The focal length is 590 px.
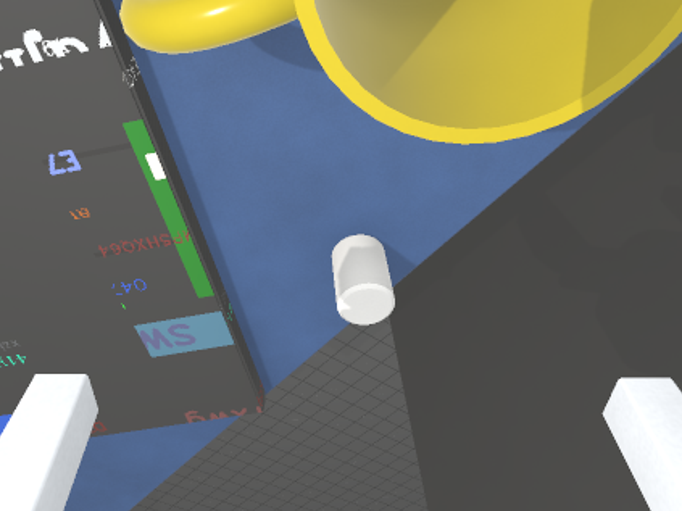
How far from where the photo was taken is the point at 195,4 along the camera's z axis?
3.88 inches

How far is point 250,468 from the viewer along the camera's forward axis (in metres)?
1.691

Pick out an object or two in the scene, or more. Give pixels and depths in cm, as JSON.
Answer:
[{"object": "cylinder", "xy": [361, 279], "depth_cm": 20.0}]

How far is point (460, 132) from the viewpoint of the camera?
0.107 metres

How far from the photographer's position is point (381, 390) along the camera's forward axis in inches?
59.09

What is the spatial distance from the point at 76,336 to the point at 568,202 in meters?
0.599

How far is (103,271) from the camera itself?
206mm

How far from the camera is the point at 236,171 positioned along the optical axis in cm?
19.8

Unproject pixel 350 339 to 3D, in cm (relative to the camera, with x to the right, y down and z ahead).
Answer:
(2.1, 19.2, 136.7)

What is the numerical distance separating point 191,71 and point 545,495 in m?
0.514

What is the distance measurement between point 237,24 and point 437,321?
0.697m

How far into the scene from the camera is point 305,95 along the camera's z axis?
0.183 metres

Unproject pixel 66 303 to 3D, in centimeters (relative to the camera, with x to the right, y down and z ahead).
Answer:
(-10.2, 1.8, 21.4)

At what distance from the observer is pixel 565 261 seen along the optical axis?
2.158ft
